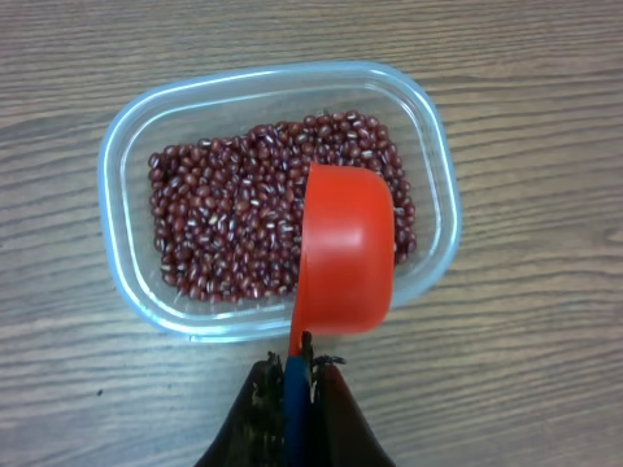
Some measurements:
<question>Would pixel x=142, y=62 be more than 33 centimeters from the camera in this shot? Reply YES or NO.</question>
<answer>NO.</answer>
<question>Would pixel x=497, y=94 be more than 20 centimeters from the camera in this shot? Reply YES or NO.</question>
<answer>YES.</answer>
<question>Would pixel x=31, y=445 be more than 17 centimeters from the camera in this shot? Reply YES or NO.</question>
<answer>YES.</answer>
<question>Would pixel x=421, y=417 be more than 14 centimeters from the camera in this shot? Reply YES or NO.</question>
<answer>YES.</answer>
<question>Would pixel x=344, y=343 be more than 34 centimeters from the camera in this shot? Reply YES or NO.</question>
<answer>NO.</answer>
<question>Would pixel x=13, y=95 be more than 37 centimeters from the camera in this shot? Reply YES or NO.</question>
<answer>NO.</answer>
